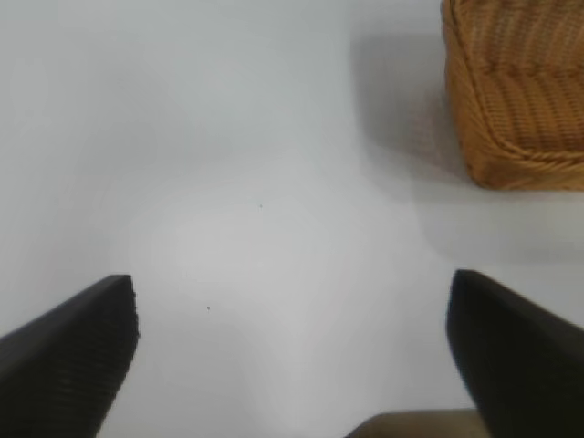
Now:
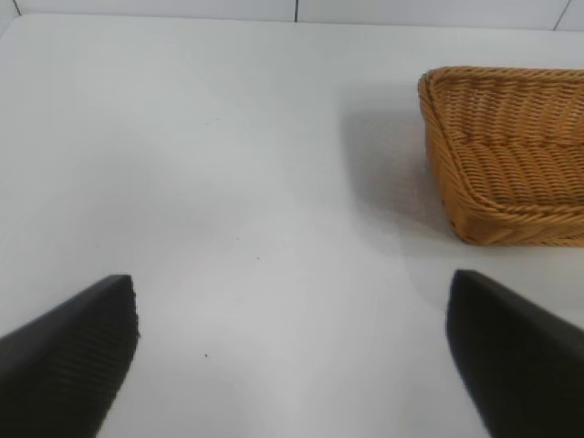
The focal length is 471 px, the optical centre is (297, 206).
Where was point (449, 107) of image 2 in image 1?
[474, 30]
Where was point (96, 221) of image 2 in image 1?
[86, 163]
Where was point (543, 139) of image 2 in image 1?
[574, 68]
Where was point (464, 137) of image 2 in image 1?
[488, 66]
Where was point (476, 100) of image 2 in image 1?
[505, 22]
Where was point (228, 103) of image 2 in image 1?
[225, 26]
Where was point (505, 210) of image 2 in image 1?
[531, 157]
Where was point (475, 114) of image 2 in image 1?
[502, 40]
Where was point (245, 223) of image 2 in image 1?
[245, 165]
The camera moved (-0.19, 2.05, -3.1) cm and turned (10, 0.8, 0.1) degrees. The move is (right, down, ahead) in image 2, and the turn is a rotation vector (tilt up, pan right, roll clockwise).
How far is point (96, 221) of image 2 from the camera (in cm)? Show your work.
In image 1: (86, 163)
Lens distortion: small
With the camera's turn undone = (86, 163) rotated by (-10, -0.8, -0.1) degrees = (78, 246)
Shift in y = 246 - 221 = 25 px
Pixels from centre = 246 - 206 = 40 px
Depth = (focal length * move down - pixels from centre * move ahead) / shift = (471 * 2.05 - 40 * (-3.1)) / 25 = (965.55 - (-124)) / 25 = 1089.55 / 25 = 43.6 cm
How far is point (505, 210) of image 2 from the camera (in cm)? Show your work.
In image 1: (531, 157)
Lens distortion: small
With the camera's turn undone = (531, 157) rotated by (-10, -0.8, -0.1) degrees = (522, 239)
Shift in y = 239 - 210 = 29 px
Pixels from centre = 239 - 206 = 33 px
Depth = (focal length * move down - pixels from centre * move ahead) / shift = (471 * 2.05 - 33 * (-3.1)) / 29 = (965.55 - (-102.3)) / 29 = 1067.85 / 29 = 36.8 cm
